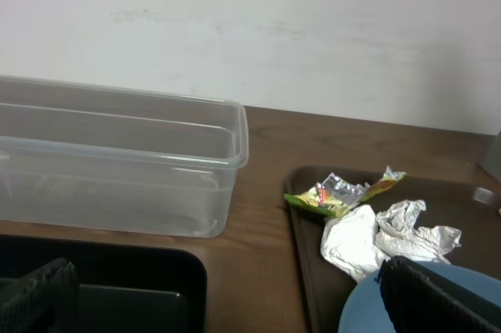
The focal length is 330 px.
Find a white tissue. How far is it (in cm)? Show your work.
Pixel: (357, 247)
Edge pixels: (320, 251), (444, 226)
Size in pixels = sqrt((444 - 320)^2 + (251 - 226)^2) = 126 px
Actual size ≈ 11.9 cm
Distance from the camera = focal length * actual size / size in pixels = 330 * 11.9 / 126 = 31.2 cm
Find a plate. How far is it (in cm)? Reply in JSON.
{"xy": [365, 324], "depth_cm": 23.6}
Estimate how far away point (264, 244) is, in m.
0.327
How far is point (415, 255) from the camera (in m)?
0.292
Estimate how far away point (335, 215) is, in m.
0.336
